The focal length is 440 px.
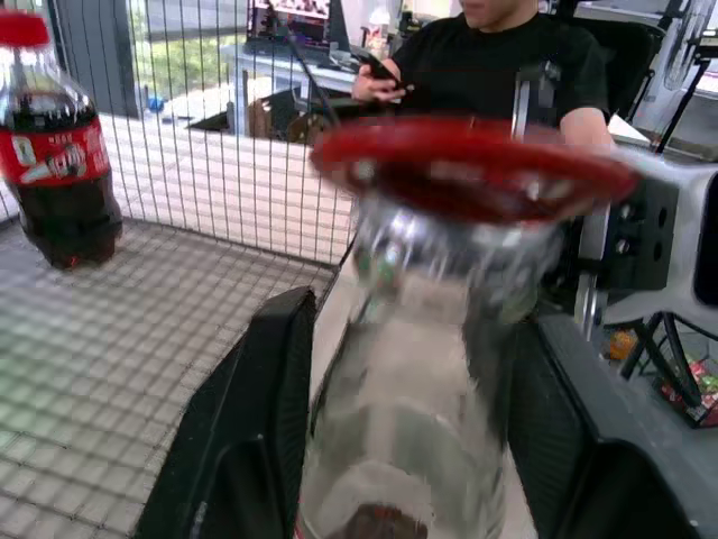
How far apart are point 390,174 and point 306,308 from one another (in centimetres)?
4.0

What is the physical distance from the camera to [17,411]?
0.217 meters

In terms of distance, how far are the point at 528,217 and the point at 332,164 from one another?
0.031 meters

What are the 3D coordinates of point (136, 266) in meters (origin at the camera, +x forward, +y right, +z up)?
(0.331, -0.168, 0.004)

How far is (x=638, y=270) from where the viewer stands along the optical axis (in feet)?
0.440

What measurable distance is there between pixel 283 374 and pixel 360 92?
1003 millimetres

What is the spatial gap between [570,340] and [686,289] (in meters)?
0.092

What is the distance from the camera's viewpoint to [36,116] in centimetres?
25.1

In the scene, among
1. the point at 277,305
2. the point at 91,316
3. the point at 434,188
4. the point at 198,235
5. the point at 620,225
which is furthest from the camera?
the point at 198,235

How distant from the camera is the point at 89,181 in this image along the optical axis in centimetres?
28.4

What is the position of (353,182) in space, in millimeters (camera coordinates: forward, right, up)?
(69, -1, 14)

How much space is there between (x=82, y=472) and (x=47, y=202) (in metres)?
0.172

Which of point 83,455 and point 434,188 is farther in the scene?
point 83,455

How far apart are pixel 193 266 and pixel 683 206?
0.307 m

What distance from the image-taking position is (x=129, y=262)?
0.333 meters

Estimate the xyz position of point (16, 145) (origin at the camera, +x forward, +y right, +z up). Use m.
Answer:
(0.252, -0.198, 0.073)

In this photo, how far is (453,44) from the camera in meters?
0.974

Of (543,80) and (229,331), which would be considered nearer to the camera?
(543,80)

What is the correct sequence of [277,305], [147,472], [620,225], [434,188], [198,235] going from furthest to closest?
[198,235] → [147,472] → [620,225] → [277,305] → [434,188]

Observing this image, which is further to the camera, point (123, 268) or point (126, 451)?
point (123, 268)

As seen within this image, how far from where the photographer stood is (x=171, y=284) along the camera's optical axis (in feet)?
1.045

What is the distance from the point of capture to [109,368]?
247mm

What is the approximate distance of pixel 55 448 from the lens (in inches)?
8.05
